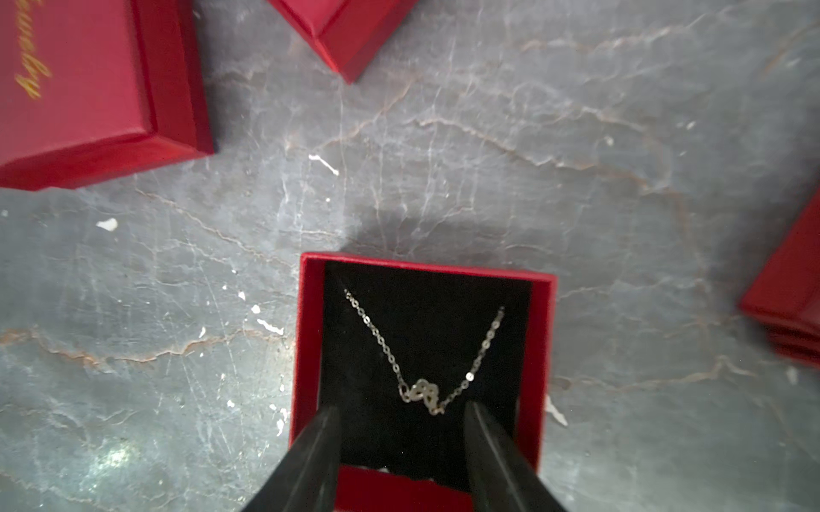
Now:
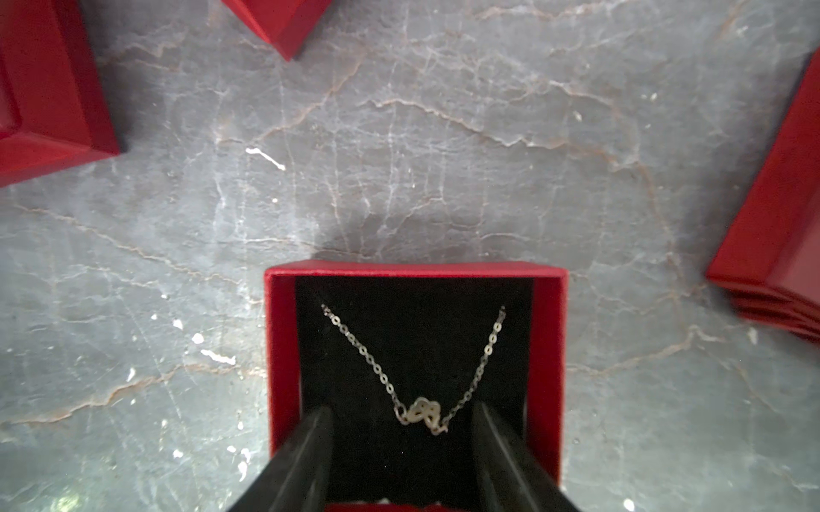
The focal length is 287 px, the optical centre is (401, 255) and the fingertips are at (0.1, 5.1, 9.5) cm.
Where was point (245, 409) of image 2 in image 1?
[287, 374]
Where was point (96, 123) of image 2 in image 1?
[200, 130]
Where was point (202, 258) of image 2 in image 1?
[266, 243]
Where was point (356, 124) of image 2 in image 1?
[401, 139]
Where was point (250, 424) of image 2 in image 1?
[289, 388]
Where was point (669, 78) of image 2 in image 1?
[708, 108]
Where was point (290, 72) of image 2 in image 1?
[349, 93]
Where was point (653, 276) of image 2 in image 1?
[679, 300]
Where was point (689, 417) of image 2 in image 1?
[712, 449]
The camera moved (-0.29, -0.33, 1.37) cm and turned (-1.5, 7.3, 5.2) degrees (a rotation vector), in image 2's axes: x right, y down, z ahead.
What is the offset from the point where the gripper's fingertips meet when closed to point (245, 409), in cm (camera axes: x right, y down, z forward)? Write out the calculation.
Same point in image 1: (287, 374)
Lens distortion: small
Corrected for the turn = (287, 374) rotated by (1.5, -7.3, -5.2) degrees = (256, 384)
Disparity in y = 384 - 409 = -25 px
Pixels from centre = 384 - 255 = 129 px
Depth = (focal length * move down - pixels from centre * move ahead) / disparity = (287 * (-0.33) - 129 * 1.37) / (-25) = (-94.71 - 176.73) / (-25) = -271.44 / (-25) = 10.9 cm
Right of the camera ~ -6.0 cm
Down from the camera ~ 5.5 cm
Offset = (right, down, depth) - fingertips = (-6.0, 5.5, 10.9) - (0.1, 5.1, 9.5) = (-6.1, 0.4, 1.4) cm
Between the fingers? no
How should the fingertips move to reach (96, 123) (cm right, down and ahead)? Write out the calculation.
Same point in image 1: (200, 130)
Lens distortion: small, but non-square pixels can throw off triangulation
Estimated depth ~ 9.6 cm
Right of the camera ~ -10.2 cm
Down from the camera ~ -4.1 cm
Offset = (right, down, depth) - fingertips = (-10.2, -4.1, 9.6) - (0.1, 5.1, 9.5) = (-10.3, -9.2, 0.1) cm
Between the fingers? no
